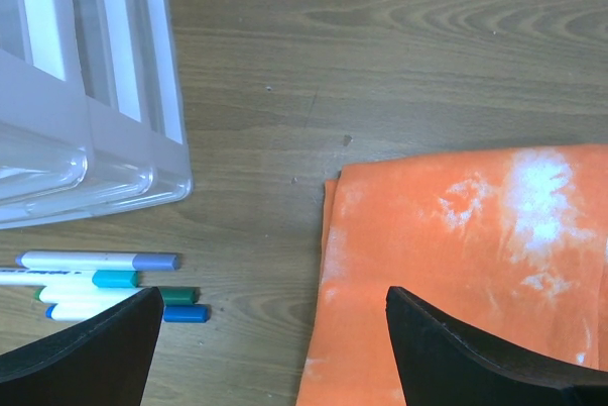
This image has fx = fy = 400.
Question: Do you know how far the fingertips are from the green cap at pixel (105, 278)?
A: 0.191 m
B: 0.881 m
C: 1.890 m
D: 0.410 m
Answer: A

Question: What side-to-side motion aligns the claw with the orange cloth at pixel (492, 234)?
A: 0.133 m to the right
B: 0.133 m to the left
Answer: A

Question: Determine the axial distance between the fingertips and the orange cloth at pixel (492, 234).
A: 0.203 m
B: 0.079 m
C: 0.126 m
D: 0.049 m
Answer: B

